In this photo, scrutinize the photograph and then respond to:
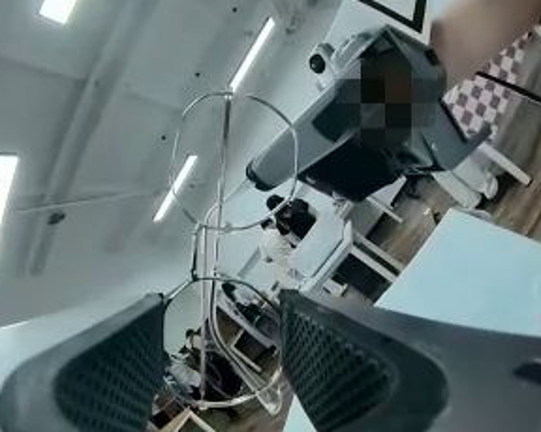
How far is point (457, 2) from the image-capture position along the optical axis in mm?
175

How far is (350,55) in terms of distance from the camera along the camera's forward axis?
0.594ft

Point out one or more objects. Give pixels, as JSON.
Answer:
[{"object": "wire rims", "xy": [226, 145]}]

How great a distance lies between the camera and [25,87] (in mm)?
1806

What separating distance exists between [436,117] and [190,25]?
3791mm

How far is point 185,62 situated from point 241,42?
120.4 cm

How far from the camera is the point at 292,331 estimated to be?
95 mm

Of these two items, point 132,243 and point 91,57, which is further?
point 132,243

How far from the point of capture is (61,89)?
2.133 m

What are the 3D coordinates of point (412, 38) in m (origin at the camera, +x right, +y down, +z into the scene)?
(0.098, -0.111, 0.158)

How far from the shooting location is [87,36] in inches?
78.47

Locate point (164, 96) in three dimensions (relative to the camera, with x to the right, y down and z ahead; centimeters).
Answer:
(-141.6, -160.1, 341.0)

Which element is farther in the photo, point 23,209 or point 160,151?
point 160,151

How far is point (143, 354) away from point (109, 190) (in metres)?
4.193

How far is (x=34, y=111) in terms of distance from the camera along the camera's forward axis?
2.044 m

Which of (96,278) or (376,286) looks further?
(96,278)

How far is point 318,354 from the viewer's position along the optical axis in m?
0.083

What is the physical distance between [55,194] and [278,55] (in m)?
4.457
